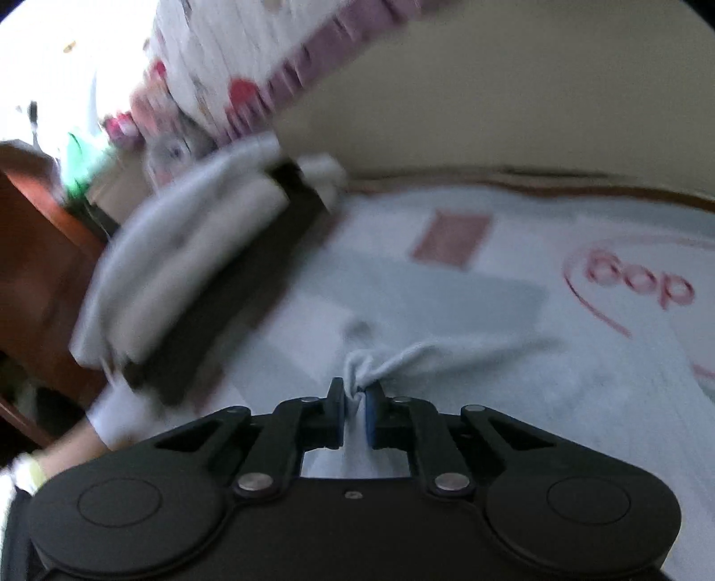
Input: Would you say pixel 603,287 lies more than 10 in from where the camera is? Format: JSON
Output: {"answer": false}
Input: depth of pixel 489,225
I need it in inches. Format: JSON
Output: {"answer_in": 9.1}
Input: Straight-line distance, pixel 489,225 to pixel 414,44? I need it in inches. Format: JSON
Output: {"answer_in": 6.5}
Input: Pixel 537,192: more than 4 in from the lens or not? Format: JSON
Output: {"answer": true}
Input: Which is the more distant of pixel 318,295 and pixel 414,44? Format: JSON
Output: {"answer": "pixel 318,295"}
